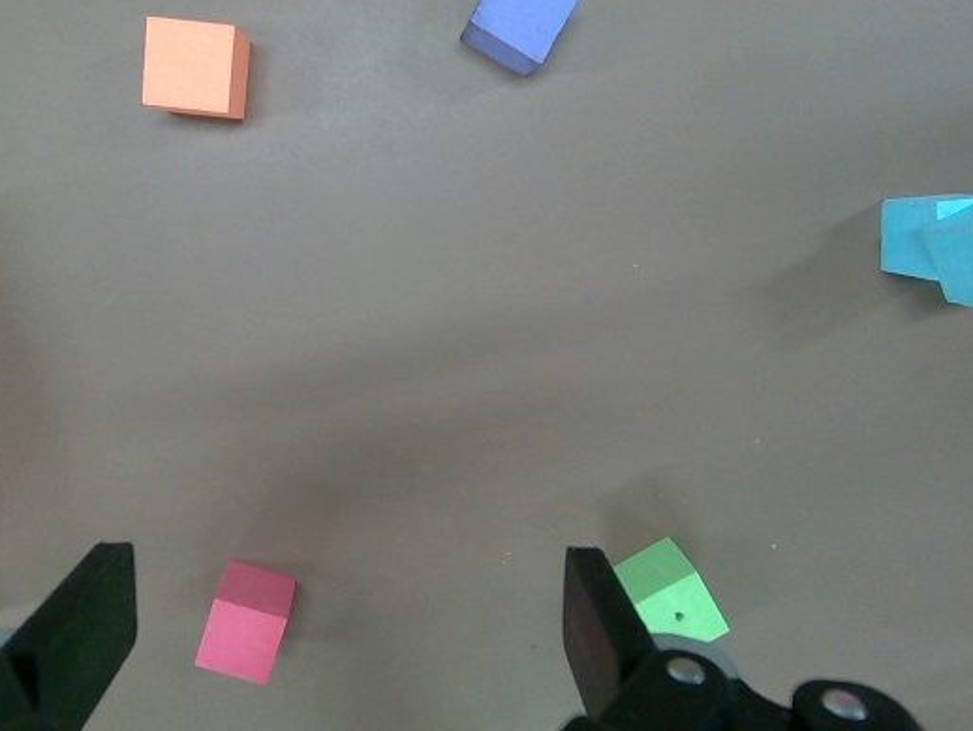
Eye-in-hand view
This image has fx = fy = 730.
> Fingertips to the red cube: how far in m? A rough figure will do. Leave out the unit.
0.45
